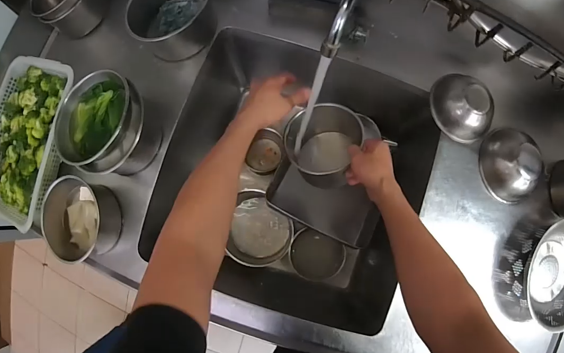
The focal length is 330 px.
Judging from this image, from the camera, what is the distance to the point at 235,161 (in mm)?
466

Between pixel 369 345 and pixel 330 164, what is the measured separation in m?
0.398

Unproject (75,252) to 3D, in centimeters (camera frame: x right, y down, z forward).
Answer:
(-44.5, 15.1, 57.7)

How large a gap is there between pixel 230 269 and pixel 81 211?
38.5 centimetres

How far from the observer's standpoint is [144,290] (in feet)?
0.996

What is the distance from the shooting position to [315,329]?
0.562 meters

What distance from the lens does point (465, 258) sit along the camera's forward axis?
2.343 feet

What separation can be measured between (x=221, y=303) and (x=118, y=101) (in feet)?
1.342

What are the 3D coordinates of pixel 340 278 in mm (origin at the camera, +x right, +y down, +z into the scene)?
(160, 289, 878)

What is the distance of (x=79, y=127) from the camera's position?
50.9 centimetres

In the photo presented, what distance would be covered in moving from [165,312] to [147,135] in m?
0.413

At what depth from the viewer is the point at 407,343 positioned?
55.7cm

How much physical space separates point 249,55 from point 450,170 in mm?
566

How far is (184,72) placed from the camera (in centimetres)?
64.0

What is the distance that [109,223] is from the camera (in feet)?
1.916

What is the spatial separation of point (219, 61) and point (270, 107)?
0.787ft

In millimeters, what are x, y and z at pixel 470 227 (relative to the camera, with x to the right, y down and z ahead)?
(536, 145, 812)

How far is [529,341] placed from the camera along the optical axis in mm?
525
